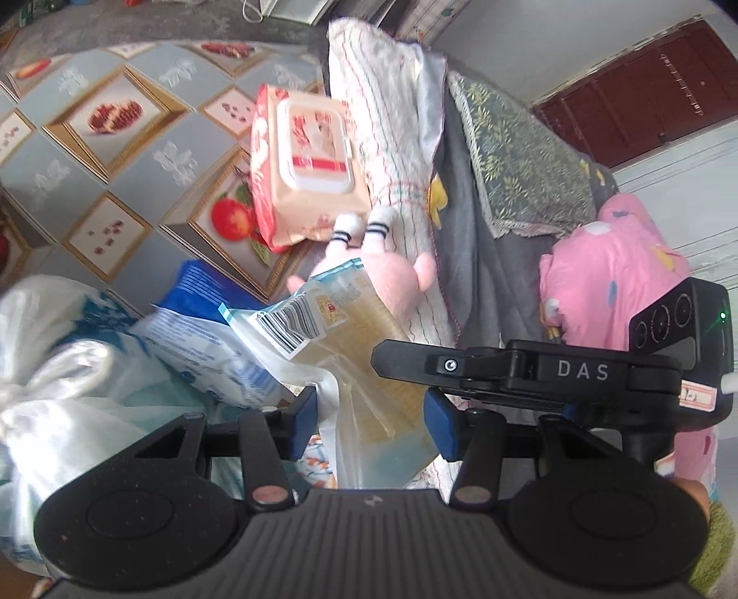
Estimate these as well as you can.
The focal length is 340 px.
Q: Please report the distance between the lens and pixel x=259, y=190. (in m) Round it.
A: 0.30
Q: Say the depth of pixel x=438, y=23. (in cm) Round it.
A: 120
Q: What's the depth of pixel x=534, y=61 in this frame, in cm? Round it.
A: 172
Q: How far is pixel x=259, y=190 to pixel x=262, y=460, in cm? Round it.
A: 28
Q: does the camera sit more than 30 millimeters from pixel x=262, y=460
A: yes
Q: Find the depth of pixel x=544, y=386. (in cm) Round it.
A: 11
